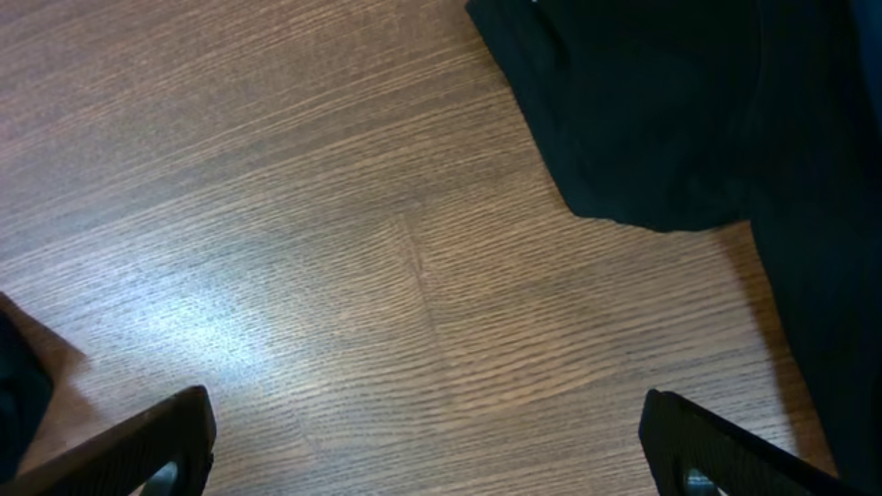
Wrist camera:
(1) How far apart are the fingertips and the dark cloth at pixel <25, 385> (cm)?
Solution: 27.0 cm
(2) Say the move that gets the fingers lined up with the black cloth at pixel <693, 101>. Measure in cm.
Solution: 10.5 cm right, then 5.0 cm up
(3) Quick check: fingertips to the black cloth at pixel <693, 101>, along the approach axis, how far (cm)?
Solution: 12.0 cm
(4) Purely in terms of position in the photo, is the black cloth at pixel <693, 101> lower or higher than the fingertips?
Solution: higher
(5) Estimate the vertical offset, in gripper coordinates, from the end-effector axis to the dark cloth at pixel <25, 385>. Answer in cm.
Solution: 9.7 cm down
